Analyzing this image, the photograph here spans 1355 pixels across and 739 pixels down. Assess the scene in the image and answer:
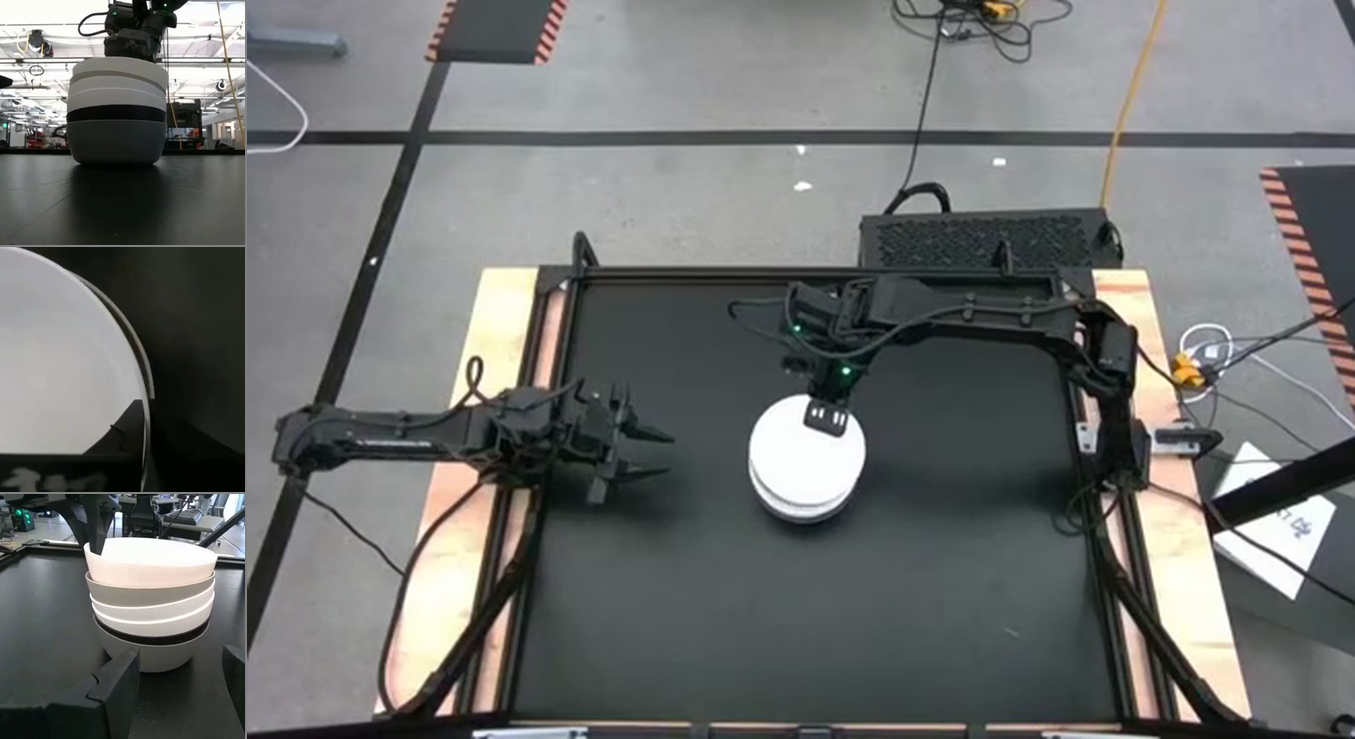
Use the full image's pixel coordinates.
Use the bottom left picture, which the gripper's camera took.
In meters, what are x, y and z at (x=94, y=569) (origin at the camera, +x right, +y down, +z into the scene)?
(-0.027, -0.047, 0.229)

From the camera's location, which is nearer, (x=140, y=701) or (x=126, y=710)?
(x=126, y=710)

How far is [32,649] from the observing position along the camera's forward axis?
0.339 meters

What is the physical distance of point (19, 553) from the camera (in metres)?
0.713

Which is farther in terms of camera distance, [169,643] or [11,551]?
[11,551]

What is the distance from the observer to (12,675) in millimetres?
296

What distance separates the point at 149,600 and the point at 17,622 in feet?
0.915

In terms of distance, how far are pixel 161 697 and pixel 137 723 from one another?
42 millimetres

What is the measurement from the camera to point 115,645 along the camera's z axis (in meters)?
0.254

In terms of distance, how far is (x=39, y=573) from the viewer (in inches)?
23.36

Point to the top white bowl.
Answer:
[146, 559]

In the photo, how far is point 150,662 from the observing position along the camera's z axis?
26.2 cm

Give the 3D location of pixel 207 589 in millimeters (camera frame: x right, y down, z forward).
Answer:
(88, -28, 218)

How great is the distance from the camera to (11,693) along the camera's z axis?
0.272 m

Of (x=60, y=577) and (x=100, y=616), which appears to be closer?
(x=100, y=616)

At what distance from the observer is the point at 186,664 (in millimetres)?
302

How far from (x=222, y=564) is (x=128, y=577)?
0.614 metres

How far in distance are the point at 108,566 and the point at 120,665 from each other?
0.464 feet
